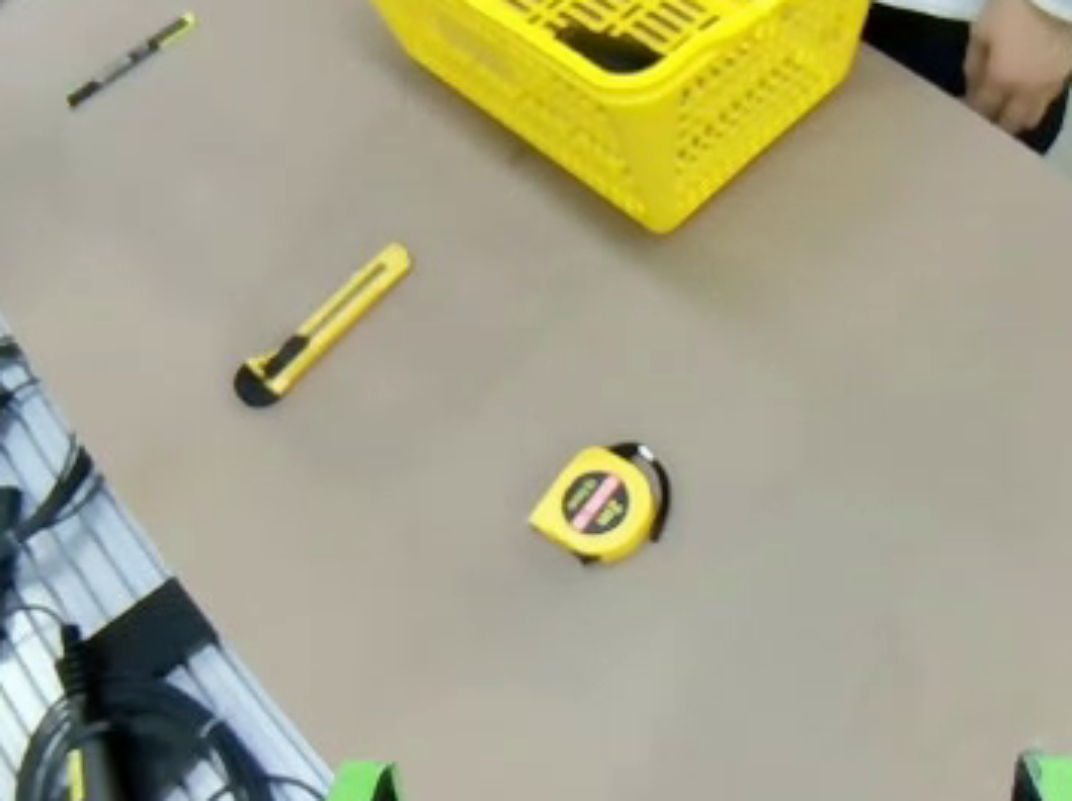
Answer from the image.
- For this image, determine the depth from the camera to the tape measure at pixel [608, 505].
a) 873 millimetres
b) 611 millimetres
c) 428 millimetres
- b
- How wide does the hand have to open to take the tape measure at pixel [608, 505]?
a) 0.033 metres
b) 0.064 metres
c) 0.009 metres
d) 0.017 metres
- b
